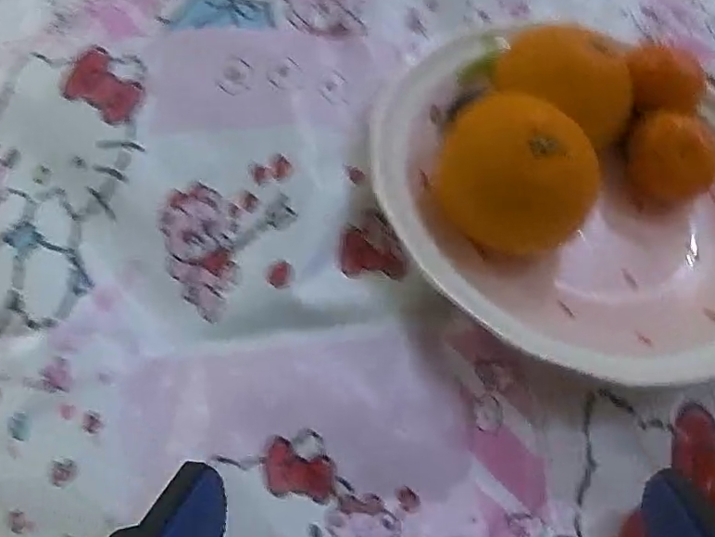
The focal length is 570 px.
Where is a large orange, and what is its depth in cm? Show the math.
Pixel: (518, 180)
Endpoints: (450, 130), (583, 221)
Apparent span = √((583 − 450)² + (221 − 130)²) = 161 px
Real span ≈ 5.8 cm
Distance from the camera = focal length × real span / apparent span = 570 × 5.8 / 161 = 20.5 cm
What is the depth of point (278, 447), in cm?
17.7
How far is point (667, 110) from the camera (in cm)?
24.0
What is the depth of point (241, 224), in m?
0.204
